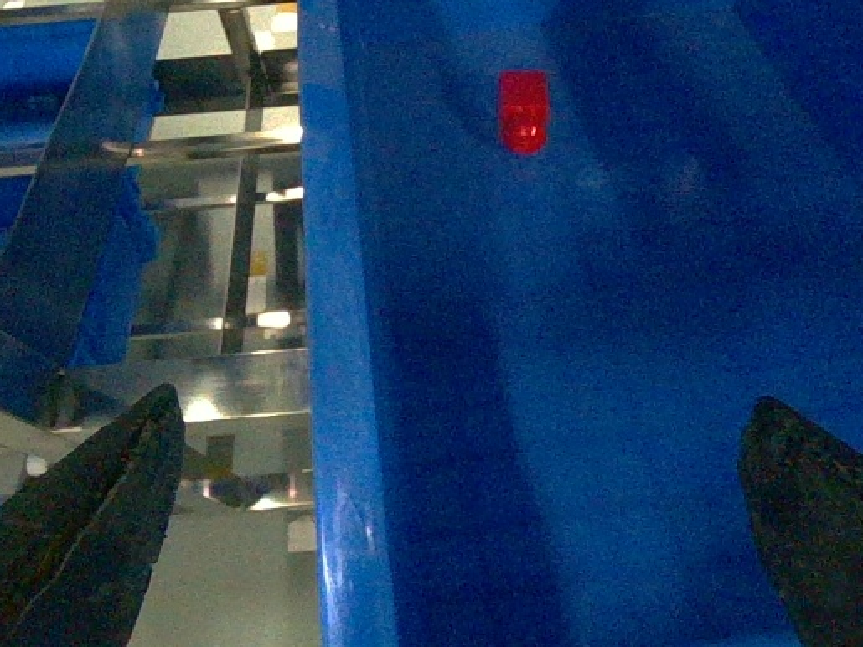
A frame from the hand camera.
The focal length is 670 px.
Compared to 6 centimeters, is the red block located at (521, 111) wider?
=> No.
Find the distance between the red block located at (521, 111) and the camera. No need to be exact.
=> It's 45 centimeters away.
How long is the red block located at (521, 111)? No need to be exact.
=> 6 centimeters.
